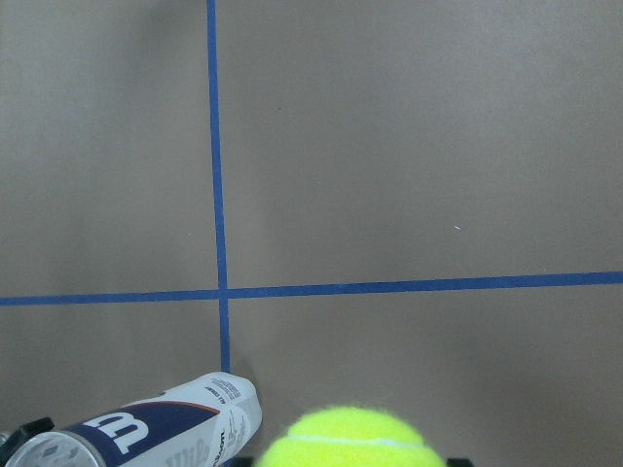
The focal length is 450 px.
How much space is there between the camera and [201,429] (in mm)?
329

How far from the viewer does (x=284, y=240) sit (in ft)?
1.49

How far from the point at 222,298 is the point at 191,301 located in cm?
3.7

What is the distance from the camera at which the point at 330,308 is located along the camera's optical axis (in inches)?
17.14

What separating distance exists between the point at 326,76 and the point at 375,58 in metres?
0.05

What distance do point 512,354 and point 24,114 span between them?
0.62 metres

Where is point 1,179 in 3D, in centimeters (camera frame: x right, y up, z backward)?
(-39.1, 6.6, -56.4)

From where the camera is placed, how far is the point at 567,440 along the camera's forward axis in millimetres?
372

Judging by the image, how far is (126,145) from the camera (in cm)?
51.5

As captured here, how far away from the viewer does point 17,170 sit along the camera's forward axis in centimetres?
55.8

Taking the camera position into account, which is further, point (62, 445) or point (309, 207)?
point (309, 207)

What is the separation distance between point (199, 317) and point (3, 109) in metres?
0.38

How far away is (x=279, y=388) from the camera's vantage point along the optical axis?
1.455 feet

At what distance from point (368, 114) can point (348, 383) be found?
0.854 feet

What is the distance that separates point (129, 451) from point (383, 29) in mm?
413

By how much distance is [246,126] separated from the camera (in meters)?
0.47

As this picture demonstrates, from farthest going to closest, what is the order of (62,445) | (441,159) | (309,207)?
(309,207) → (441,159) → (62,445)

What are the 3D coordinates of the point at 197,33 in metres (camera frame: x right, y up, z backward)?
(-0.128, 0.221, -0.499)

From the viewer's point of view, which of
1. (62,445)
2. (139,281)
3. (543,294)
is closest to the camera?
(62,445)

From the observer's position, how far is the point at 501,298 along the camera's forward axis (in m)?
0.39

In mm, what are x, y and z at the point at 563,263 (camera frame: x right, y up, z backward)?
(215, -27, -383)

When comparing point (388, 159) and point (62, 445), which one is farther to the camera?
point (388, 159)
